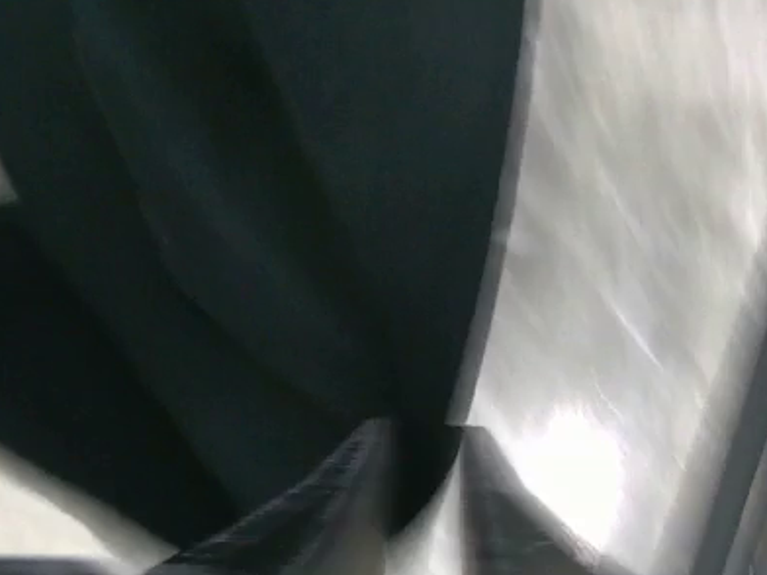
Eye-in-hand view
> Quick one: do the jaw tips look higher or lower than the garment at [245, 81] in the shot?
lower
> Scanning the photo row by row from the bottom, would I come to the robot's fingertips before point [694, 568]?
no
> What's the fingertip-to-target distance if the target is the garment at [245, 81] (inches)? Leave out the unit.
9.1
